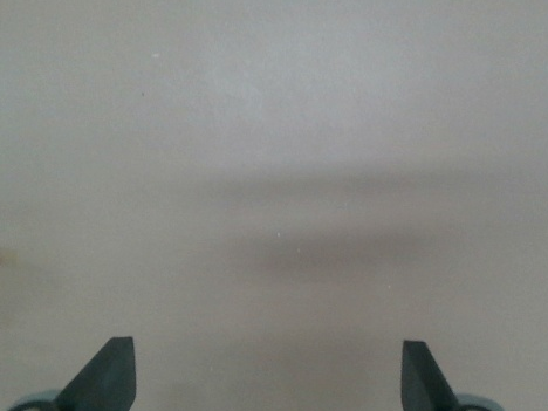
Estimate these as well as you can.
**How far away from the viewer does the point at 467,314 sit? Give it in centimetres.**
56.9

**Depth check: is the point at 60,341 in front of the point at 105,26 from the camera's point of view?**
No.

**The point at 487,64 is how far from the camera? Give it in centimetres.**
51.0

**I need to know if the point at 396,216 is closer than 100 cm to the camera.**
Yes.

